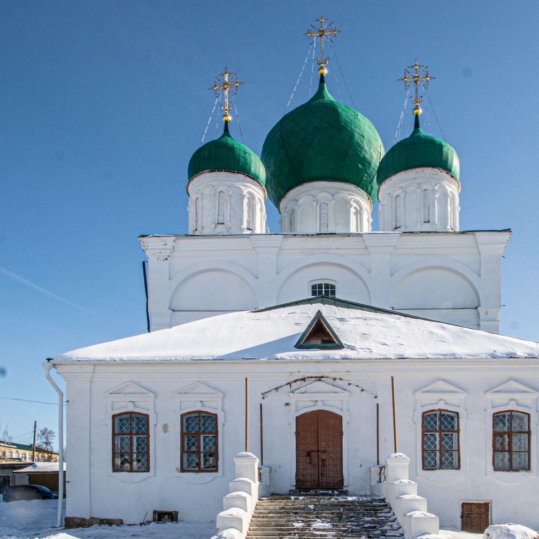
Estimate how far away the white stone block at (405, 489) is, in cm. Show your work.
Endpoints: (391, 490), (417, 485)
True size ≈ 41.7 cm
Size in pixels = √((417 - 391)² + (490 - 485)²) = 26 px
Focal length ≈ 630 px
Distance from the camera = focal length × true size / size in pixels = 630 × 41.7 / 26 = 1010.4 cm
